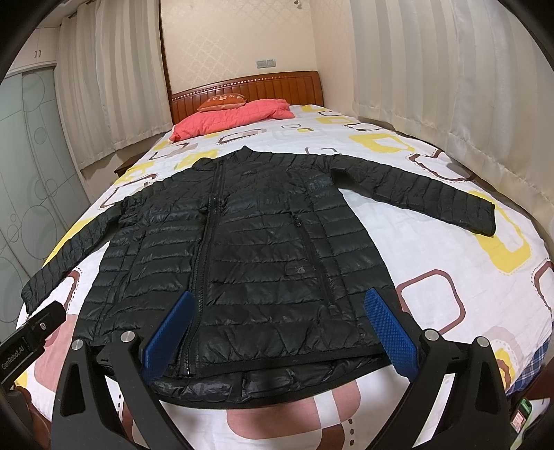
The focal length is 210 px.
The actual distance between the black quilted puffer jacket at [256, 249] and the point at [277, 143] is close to 632 millimetres.
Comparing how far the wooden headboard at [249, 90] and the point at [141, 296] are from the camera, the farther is the wooden headboard at [249, 90].
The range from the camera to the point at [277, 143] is 808 millimetres.
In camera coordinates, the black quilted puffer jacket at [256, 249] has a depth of 307 millimetres.
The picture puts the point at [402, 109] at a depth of 702 millimetres.
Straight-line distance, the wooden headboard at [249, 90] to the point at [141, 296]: 1942 millimetres.
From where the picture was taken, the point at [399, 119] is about 732 millimetres away.
